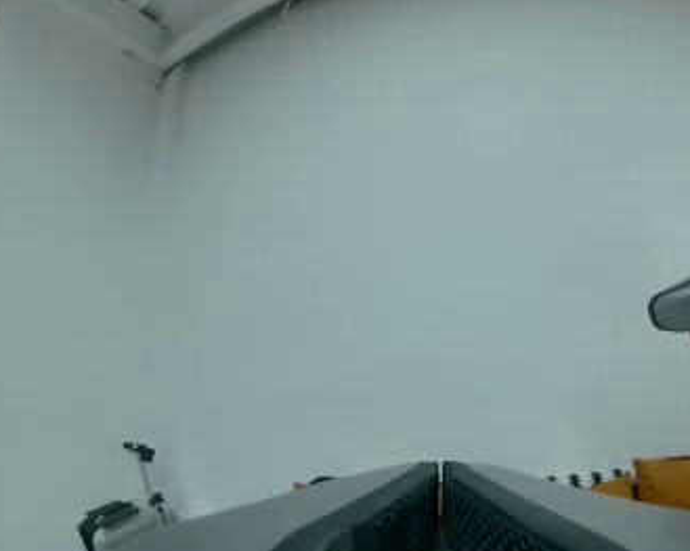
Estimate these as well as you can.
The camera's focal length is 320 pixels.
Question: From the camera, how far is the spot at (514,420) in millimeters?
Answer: 905 mm

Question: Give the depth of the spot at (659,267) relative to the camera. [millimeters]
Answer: 743 mm

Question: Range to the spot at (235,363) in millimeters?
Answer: 1466 mm

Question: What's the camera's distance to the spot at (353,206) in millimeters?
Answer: 1292 mm

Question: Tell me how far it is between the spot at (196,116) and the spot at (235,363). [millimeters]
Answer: 1467 mm

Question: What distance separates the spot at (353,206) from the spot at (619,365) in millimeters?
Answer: 1166 mm

